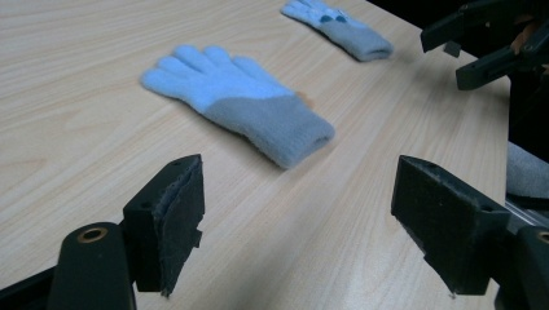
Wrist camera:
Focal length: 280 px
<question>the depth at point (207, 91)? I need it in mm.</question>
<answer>Approx. 189mm.</answer>
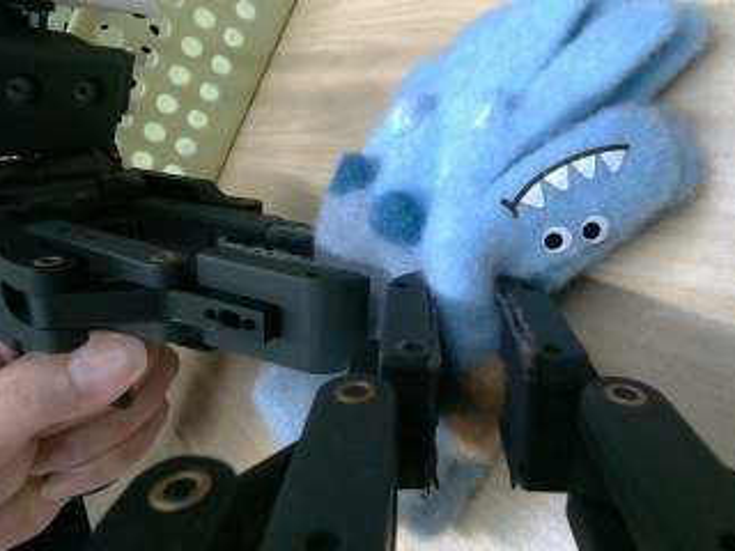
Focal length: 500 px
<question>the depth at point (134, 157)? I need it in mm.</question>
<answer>Approx. 252mm.</answer>
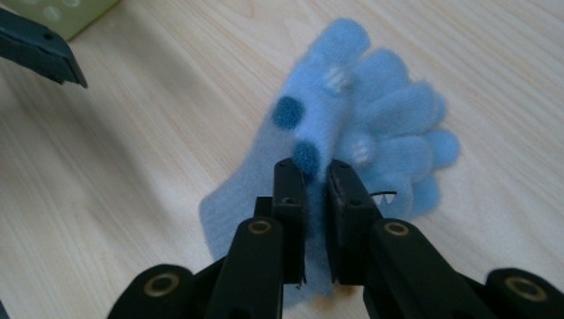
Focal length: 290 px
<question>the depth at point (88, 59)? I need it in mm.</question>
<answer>Approx. 208mm.</answer>
